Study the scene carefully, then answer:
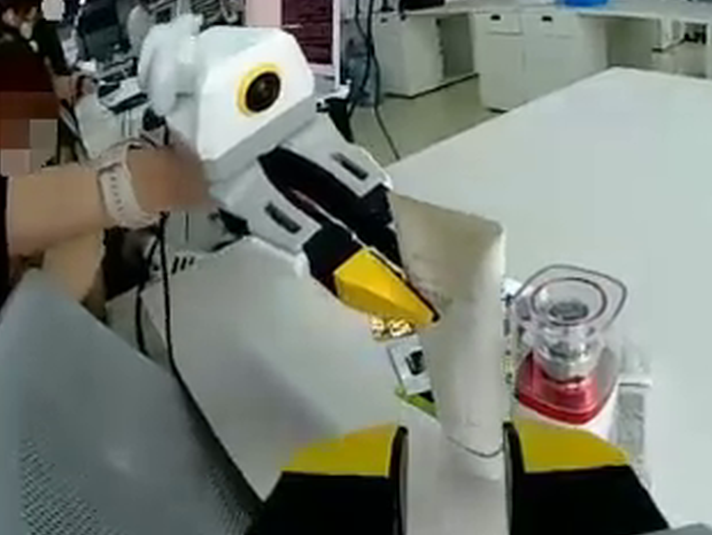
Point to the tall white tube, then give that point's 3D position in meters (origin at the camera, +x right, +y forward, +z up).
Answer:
(460,324), at (0.043, 0.200, -0.025)

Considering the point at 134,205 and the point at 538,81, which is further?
the point at 538,81

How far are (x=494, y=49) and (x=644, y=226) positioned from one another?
275.7 centimetres

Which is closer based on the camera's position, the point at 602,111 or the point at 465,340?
the point at 465,340

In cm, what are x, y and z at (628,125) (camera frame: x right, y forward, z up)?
(44.8, 68.8, 23.4)

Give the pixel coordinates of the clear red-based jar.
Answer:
[563, 343]

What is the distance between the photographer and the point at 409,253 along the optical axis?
0.666 ft

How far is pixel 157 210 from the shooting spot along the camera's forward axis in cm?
29.9

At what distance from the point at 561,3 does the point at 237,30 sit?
114.59 inches

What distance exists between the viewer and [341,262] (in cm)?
22.5

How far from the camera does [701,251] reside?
386 mm

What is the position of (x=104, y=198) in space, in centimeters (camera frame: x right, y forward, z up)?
(-17.4, 29.8, 4.0)

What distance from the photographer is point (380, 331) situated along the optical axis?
0.416 meters

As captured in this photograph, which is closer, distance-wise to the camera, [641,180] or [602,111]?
[641,180]

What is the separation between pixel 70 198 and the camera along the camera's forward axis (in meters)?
0.301

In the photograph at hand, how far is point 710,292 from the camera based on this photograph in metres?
0.339

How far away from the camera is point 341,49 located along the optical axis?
62.3 centimetres

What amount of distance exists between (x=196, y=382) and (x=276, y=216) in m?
0.240

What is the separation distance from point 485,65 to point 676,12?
4.347 ft
